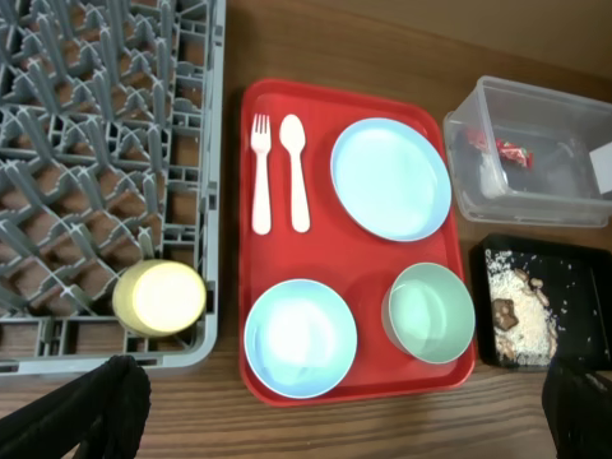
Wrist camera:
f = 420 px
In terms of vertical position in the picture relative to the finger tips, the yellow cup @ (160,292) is further up.
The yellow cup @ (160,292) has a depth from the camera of 330 mm.
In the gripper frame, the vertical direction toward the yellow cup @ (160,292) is down.
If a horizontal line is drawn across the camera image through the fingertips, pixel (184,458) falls below it.
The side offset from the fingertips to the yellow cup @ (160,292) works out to 149 mm to the left.
